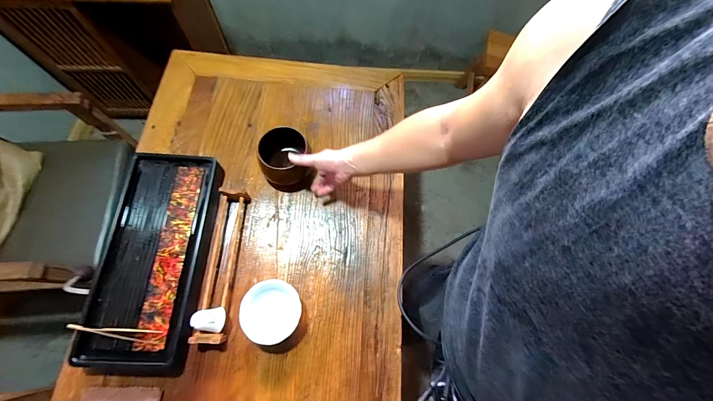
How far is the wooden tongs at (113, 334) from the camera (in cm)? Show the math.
Edges: (65, 327), (163, 334)
Actual span ≈ 19.5 cm
Apparent span = √((163 - 65)² + (334 - 327)²) = 98 px
Focal length ≈ 300 px
Depth = focal length · actual span / apparent span = 300 · 19.5 / 98 = 59.7 cm
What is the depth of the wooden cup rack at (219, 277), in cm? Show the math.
Edges: (241, 193), (206, 345)
Actual span ≈ 36.1 cm
Apparent span = √((241 - 206)² + (345 - 193)²) = 156 px
Depth = focal length · actual span / apparent span = 300 · 36.1 / 156 = 69.4 cm
